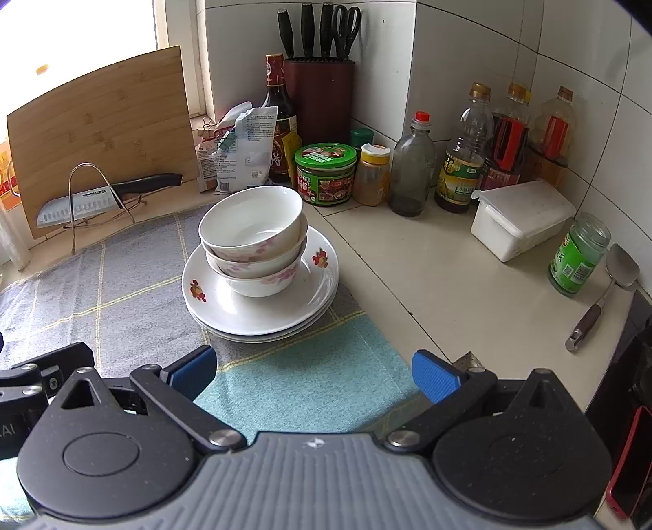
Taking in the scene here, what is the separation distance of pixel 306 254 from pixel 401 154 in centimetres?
22.1

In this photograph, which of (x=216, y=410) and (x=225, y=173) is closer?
(x=216, y=410)

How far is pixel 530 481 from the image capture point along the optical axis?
0.110 feet

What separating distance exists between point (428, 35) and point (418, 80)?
0.081 metres

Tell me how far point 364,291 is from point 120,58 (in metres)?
0.721

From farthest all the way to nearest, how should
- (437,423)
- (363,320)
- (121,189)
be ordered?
(121,189) → (363,320) → (437,423)

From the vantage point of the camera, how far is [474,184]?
0.460 meters

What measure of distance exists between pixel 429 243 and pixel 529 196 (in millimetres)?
223

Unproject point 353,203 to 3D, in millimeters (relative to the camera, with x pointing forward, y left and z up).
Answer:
(512, -64, 132)

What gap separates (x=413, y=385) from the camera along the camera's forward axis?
0.946 feet

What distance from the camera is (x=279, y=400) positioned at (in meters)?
0.278

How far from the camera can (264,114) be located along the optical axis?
44.8 cm

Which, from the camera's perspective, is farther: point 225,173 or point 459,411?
point 225,173

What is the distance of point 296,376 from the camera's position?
0.296m

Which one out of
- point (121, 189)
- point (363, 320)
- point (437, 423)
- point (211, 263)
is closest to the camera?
point (437, 423)

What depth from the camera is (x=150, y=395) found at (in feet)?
0.229

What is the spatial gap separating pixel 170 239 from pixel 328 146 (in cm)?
31.1

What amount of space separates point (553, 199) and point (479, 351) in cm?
36.7

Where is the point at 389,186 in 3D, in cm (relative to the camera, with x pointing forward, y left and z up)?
(48.7, -12.3, 15.7)

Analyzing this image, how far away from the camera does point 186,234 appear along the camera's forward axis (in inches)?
17.68

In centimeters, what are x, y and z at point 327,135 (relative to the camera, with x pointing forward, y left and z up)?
(52.9, -2.1, 27.3)

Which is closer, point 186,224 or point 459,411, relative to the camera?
point 459,411

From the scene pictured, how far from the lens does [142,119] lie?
0.395 metres
